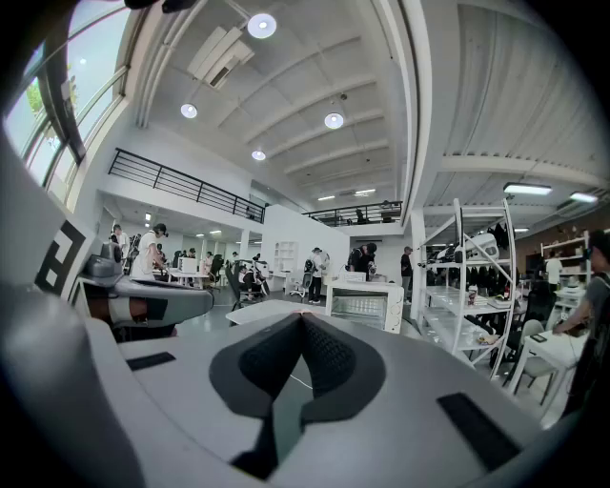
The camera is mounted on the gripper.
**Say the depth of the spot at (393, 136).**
roughly 3768 mm

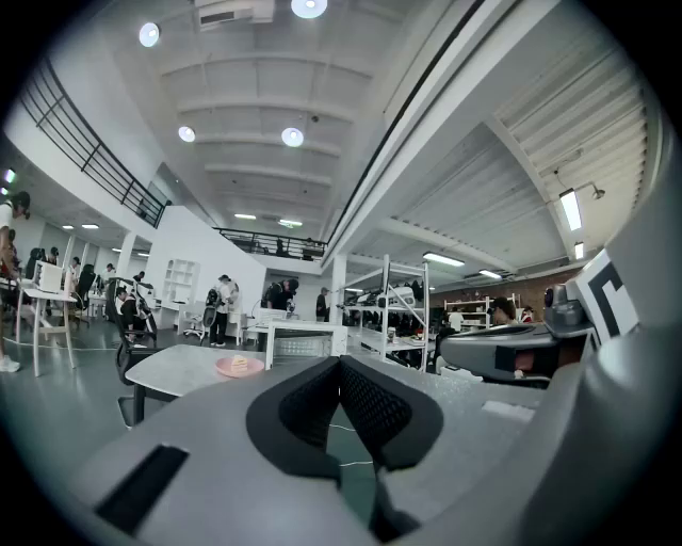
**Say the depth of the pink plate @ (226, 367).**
roughly 620 mm

